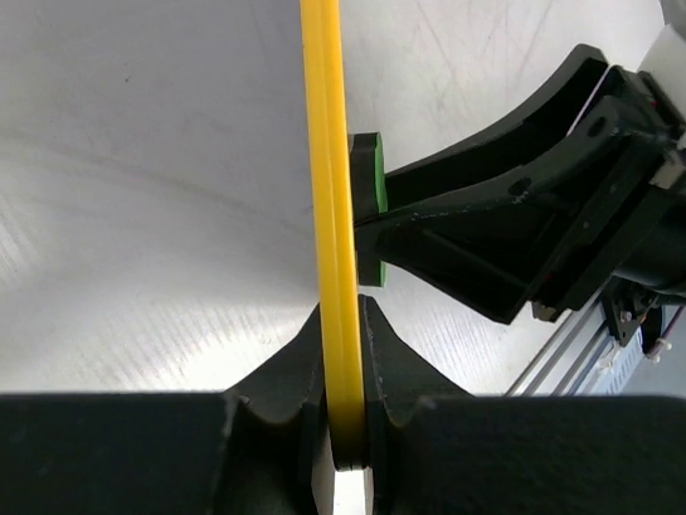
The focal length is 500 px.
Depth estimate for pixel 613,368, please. 520 millimetres
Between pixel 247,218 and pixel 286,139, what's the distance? 48 millimetres
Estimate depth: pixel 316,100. 79 millimetres
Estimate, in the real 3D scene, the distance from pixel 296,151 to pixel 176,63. 72 millimetres
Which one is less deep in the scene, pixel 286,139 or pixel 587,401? pixel 587,401
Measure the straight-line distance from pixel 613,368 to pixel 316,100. 549 millimetres
